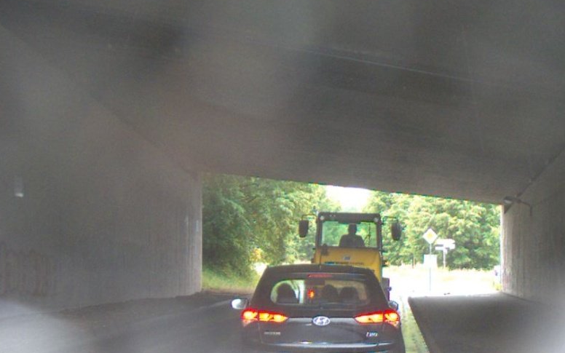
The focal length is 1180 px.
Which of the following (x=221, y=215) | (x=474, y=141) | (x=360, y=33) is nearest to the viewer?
(x=360, y=33)

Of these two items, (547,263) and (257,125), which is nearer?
(257,125)

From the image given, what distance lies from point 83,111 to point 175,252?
13911 mm

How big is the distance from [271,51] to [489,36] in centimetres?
692

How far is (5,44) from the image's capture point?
1009 inches

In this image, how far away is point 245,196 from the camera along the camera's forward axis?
5773 cm

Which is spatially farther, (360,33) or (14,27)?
(14,27)

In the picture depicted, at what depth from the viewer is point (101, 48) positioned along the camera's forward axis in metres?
29.6

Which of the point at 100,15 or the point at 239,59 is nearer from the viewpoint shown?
the point at 100,15

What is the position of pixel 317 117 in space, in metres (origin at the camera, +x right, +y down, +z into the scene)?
(1.13, -1.79, 37.57)

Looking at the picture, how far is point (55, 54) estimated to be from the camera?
30.0 meters

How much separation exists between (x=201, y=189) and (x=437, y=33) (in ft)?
88.5

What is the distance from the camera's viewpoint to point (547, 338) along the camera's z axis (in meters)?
21.6

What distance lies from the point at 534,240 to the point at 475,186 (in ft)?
22.5

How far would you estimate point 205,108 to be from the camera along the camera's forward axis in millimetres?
36633

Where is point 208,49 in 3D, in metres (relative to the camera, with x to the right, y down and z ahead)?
(-1.91, -3.10, 30.72)

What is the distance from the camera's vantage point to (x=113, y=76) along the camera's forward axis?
32.5 meters

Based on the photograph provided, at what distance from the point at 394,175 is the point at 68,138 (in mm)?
22249

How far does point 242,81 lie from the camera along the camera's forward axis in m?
32.5

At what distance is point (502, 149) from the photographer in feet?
139

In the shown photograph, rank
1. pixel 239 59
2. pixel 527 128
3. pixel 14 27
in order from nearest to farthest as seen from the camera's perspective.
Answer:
pixel 14 27, pixel 239 59, pixel 527 128

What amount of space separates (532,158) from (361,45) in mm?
18182

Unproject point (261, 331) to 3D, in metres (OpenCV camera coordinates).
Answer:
(-0.20, 1.40, 11.07)
